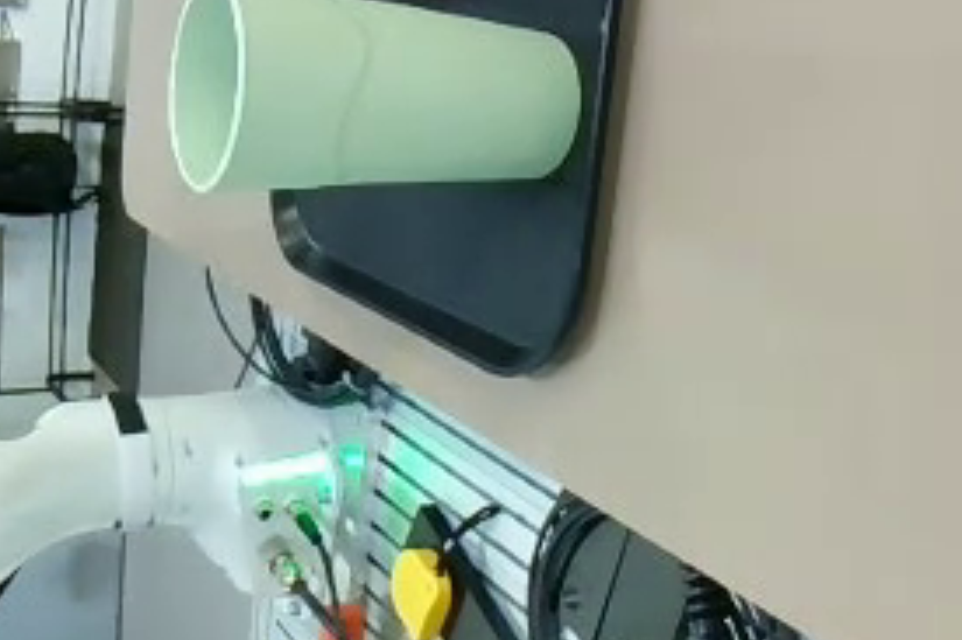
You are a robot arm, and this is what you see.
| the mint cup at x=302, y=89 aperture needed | 0.073 m |
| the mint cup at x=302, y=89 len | 0.173 m |
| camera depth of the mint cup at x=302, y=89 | 0.458 m |
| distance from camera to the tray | 0.609 m |
